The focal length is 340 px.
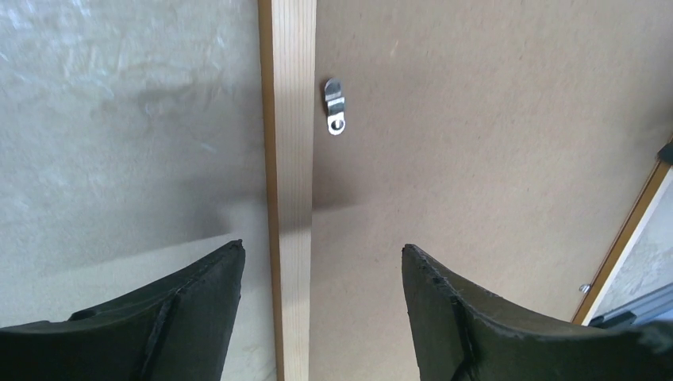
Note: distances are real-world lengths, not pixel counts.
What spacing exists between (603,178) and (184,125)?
29.7cm

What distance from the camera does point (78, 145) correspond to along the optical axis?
0.389ft

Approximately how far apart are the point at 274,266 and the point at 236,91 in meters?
0.09

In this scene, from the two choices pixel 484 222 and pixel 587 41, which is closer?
pixel 587 41

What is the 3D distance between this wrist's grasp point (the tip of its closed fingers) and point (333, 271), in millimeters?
51

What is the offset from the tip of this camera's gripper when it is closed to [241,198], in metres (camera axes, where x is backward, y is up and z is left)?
(-0.005, 0.022, 0.037)

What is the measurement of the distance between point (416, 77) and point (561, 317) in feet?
1.14

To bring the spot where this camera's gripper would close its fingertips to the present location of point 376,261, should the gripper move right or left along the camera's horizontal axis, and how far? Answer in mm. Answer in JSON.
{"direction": "right", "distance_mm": 29}

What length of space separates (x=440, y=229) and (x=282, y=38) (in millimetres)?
150

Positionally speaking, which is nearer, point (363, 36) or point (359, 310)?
point (363, 36)

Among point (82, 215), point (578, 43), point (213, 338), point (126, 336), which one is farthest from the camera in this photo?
point (578, 43)

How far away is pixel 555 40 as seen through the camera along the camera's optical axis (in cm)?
17.8

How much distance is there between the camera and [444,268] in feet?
0.36

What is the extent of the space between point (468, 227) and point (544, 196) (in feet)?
0.22

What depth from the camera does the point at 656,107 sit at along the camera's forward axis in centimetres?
24.3

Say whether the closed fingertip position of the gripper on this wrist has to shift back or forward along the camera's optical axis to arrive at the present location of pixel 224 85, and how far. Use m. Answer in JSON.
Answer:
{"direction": "back", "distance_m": 0.019}

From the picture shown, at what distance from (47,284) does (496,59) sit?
0.23 metres

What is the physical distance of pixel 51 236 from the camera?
128 millimetres

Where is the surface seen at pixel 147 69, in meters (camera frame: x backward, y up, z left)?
(-0.117, 0.043, 0.067)

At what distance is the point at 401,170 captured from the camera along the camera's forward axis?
0.597 feet

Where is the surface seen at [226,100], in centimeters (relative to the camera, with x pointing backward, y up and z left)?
(-13.2, 3.6, 4.5)

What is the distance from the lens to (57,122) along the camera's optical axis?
11.3cm

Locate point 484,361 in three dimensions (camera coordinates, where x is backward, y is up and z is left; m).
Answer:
(-0.066, -0.033, -0.028)

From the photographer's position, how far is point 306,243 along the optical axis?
170mm

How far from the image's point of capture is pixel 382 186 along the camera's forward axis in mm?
182

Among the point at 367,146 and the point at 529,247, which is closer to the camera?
the point at 367,146

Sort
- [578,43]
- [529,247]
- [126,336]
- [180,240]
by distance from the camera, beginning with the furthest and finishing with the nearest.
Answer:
[529,247] → [578,43] → [180,240] → [126,336]
